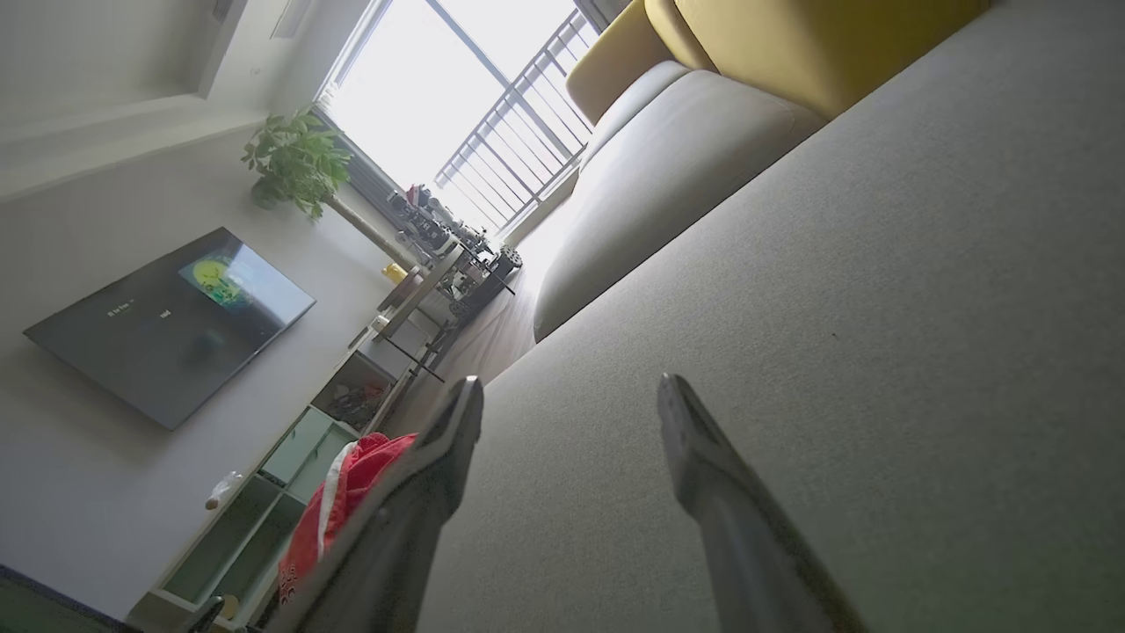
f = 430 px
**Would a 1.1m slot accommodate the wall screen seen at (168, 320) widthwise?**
Yes.

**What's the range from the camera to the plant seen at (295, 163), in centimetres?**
316.4cm.

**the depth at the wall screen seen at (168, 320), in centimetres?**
227.0cm.

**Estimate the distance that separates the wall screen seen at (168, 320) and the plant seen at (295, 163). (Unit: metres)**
1.529m.

